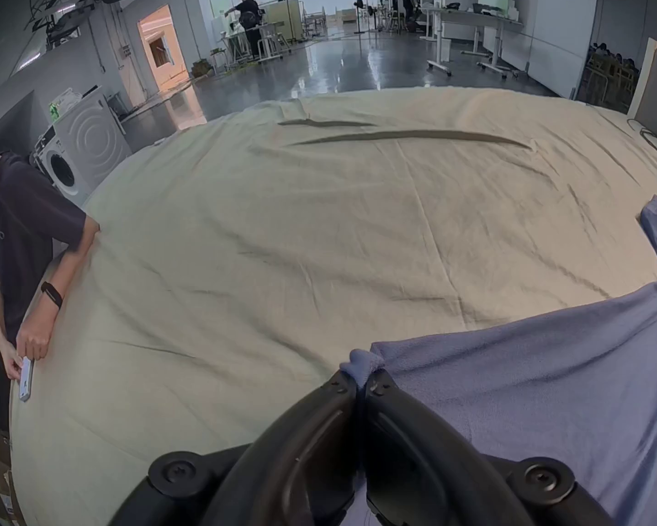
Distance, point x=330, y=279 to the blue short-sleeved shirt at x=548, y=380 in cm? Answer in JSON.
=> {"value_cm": 21.1}
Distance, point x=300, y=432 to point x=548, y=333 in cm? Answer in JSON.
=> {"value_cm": 20.3}
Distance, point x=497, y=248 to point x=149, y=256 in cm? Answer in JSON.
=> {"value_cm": 44.7}
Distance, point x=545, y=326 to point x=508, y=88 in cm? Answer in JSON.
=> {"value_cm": 283.3}
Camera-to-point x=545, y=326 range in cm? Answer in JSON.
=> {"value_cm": 15.4}
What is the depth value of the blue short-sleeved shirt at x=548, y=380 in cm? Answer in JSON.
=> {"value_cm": 13.6}
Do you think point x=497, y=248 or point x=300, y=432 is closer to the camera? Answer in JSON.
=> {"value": "point x=300, y=432"}
